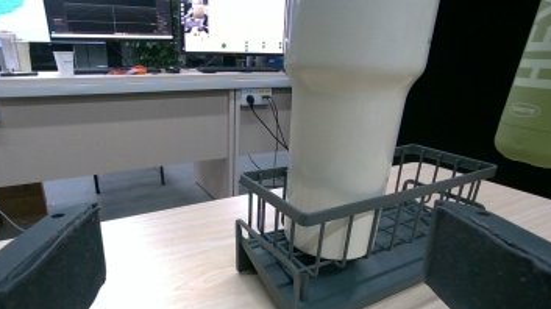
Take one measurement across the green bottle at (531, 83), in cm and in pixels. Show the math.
Real size ≈ 9.7 cm
Opposite edges: (531, 28), (531, 164)
Size in pixels = 164 - 28 = 136 px
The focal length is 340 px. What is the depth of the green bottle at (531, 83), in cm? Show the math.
Depth = focal length × real size / size in pixels = 340 × 9.7 / 136 = 24.2 cm
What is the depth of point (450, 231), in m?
0.083
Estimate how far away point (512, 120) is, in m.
0.251
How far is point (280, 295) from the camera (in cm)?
26.7
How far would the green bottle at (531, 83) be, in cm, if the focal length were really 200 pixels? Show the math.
Depth = focal length × real size / size in pixels = 200 × 9.7 / 136 = 14.3 cm
